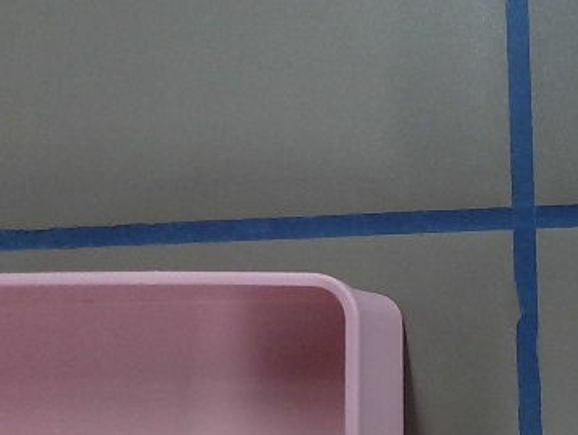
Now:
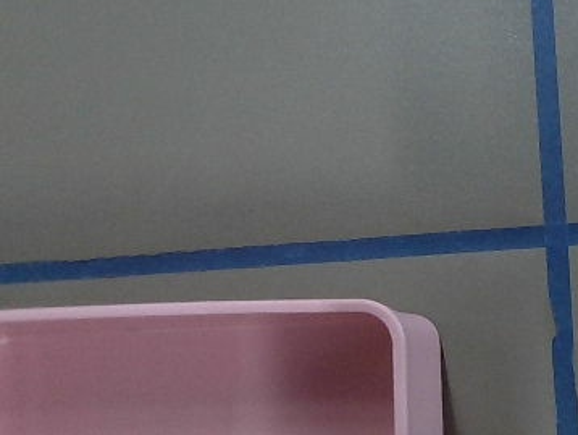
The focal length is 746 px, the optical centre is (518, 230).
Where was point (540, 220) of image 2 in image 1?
[507, 202]
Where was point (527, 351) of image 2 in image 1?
[490, 334]
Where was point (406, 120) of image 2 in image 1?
[374, 96]
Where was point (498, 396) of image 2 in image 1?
[460, 379]
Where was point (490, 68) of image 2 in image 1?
[461, 46]
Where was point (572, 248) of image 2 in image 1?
[539, 231]
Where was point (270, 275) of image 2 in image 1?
[231, 251]
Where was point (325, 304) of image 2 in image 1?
[276, 277]
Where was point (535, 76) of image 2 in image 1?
[507, 56]
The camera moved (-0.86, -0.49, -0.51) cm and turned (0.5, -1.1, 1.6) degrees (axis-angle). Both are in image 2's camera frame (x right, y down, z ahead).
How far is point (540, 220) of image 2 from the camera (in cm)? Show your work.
In image 1: (507, 202)
Lens distortion: small
With the camera's turn undone = (507, 202) rotated by (-0.5, 1.1, -1.6) degrees = (521, 209)
Parallax in x = 521 - 540 = -19 px
Pixels from centre = 521 - 518 = 3 px
Depth = (focal length × move right - pixels from centre × move ahead) / parallax = (746 × (-0.86) - 3 × (-0.51)) / (-19) = (-641.56 - (-1.53)) / (-19) = -640.03 / (-19) = 33.7 cm
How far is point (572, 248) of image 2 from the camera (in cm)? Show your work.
In image 1: (539, 231)
Lens distortion: small
With the camera's turn undone = (539, 231) rotated by (-0.5, 1.1, -1.6) degrees = (553, 237)
Parallax in x = 553 - 572 = -19 px
Pixels from centre = 553 - 518 = 35 px
Depth = (focal length × move right - pixels from centre × move ahead) / parallax = (746 × (-0.86) - 35 × (-0.51)) / (-19) = (-641.56 - (-17.85)) / (-19) = -623.71 / (-19) = 32.8 cm
